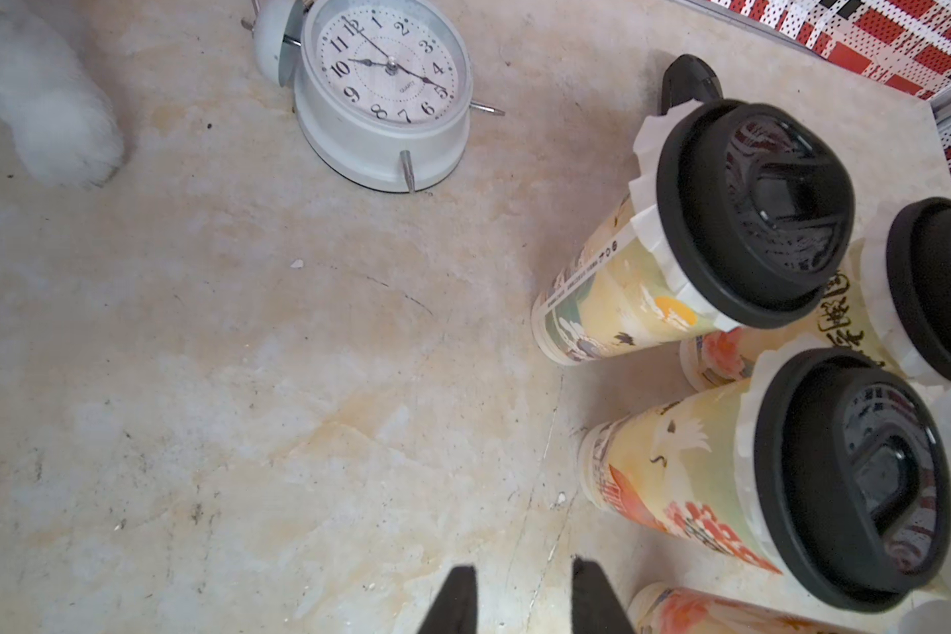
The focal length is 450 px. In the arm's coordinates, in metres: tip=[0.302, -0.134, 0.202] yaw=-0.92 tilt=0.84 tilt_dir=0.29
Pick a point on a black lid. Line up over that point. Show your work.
Black lid: at (848, 456)
Where the gripper would land: (404, 519)
Gap right in the picture ≈ 0.113 m
Gap up in the picture ≈ 0.027 m
Picture right, in the arm's axes = (cos(yaw), sin(yaw)) = (cos(-0.92), sin(-0.92)) = (0.606, -0.796)
Picture up, in the arm's axes = (-sin(yaw), cos(yaw)) = (0.796, 0.606)
Move = gap right · picture right + gap up · picture up = 0.113 · (0.606, -0.796) + 0.027 · (0.796, 0.606) = (0.090, -0.074) m
Target = tip + move = (0.302, -0.134) + (0.090, -0.074) = (0.392, -0.208) m
Length of the move = √(0.090² + (-0.074)²) = 0.117 m
Already lined up (within 0.02 m)? 0.117 ≥ 0.02, so no
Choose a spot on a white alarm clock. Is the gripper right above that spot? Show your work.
White alarm clock: at (367, 52)
Where the gripper would land: (404, 519)
Gap right in the picture ≈ -0.048 m
Gap up in the picture ≈ 0.260 m
Picture right, in the arm's axes = (cos(yaw), sin(yaw)) = (cos(-0.92), sin(-0.92)) = (0.606, -0.796)
Picture up, in the arm's axes = (-sin(yaw), cos(yaw)) = (0.796, 0.606)
Move = gap right · picture right + gap up · picture up = -0.048 · (0.606, -0.796) + 0.260 · (0.796, 0.606) = (0.178, 0.196) m
Target = tip + move = (0.302, -0.134) + (0.178, 0.196) = (0.480, 0.062) m
Length of the move = √(0.178² + 0.196²) = 0.265 m
Lined up (within 0.02 m)? 0.265 ≥ 0.02, so no
